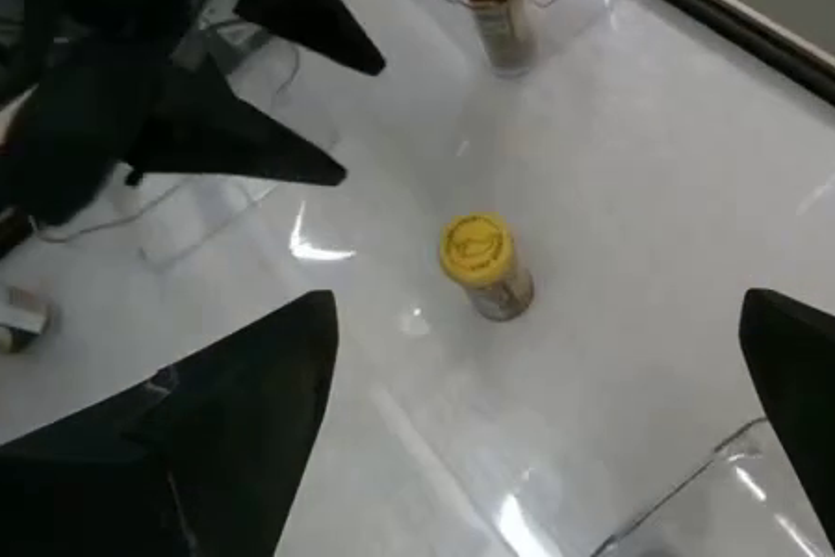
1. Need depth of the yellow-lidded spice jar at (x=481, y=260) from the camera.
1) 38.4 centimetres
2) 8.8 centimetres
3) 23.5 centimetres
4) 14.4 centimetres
1
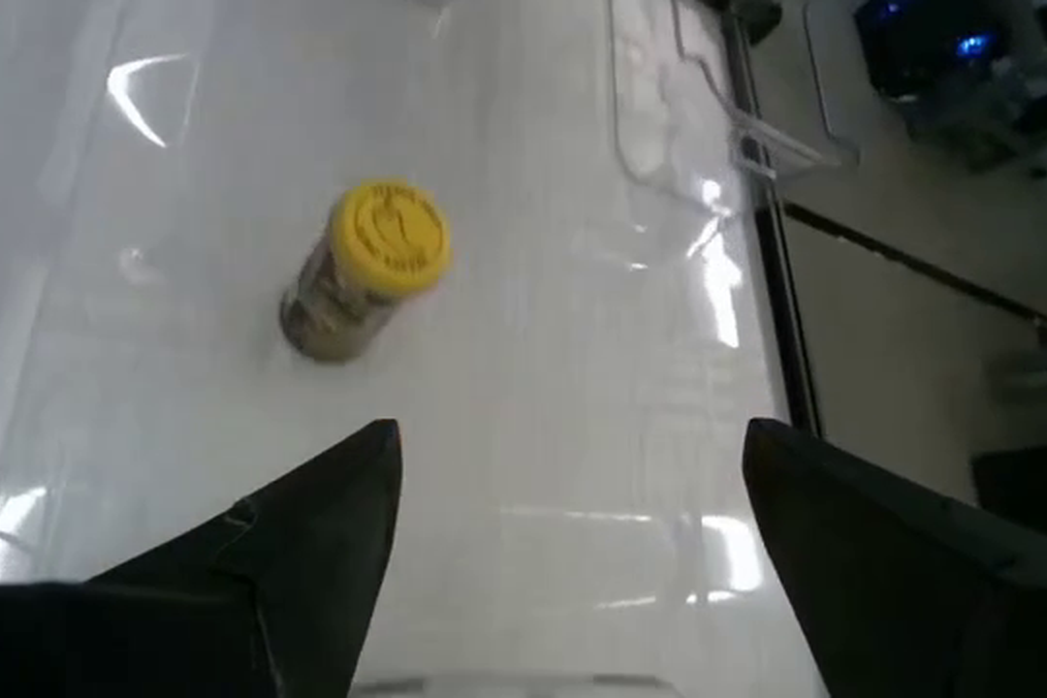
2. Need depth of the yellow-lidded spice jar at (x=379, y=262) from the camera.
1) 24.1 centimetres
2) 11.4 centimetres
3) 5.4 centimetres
1
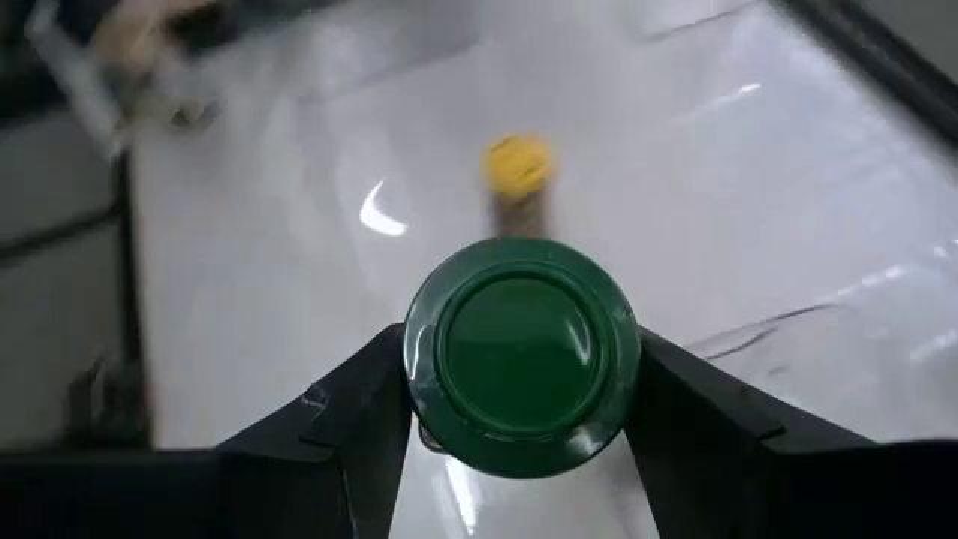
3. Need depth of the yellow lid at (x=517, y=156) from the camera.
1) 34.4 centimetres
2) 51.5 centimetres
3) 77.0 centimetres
1
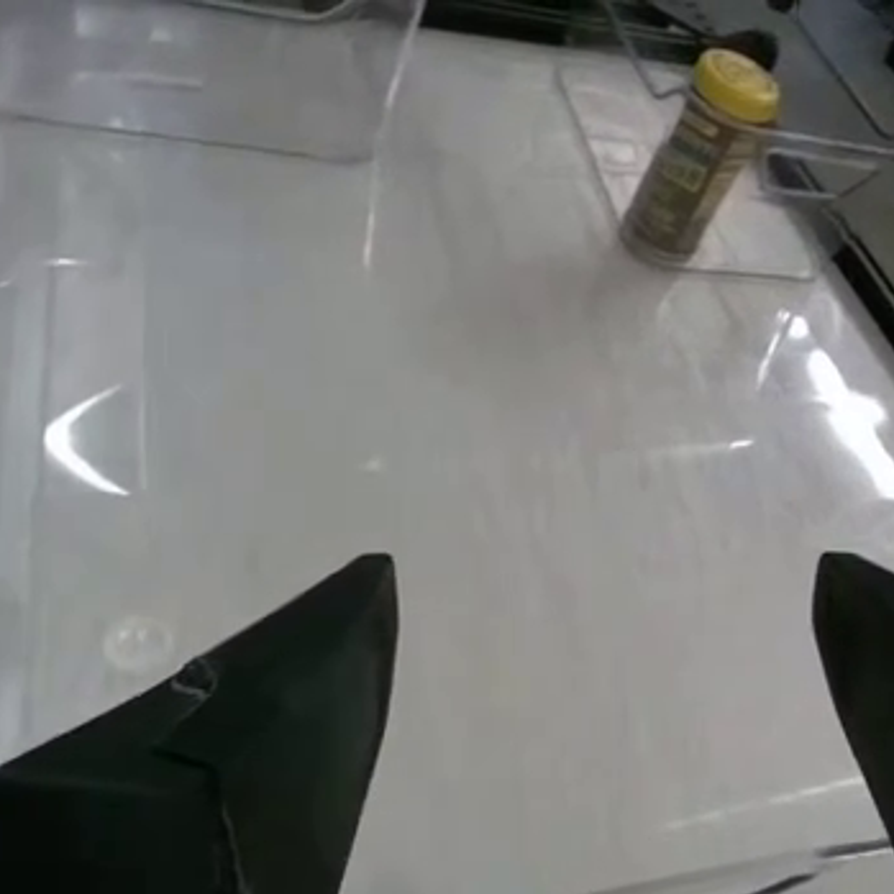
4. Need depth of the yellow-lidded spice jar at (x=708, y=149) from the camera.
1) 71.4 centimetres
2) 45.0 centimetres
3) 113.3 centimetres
2
